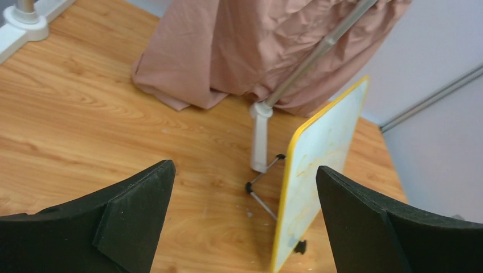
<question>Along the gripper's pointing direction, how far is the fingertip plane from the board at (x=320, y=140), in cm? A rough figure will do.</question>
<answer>~15cm</answer>
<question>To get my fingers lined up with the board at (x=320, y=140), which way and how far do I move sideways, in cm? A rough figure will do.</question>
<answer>right: 11cm</answer>
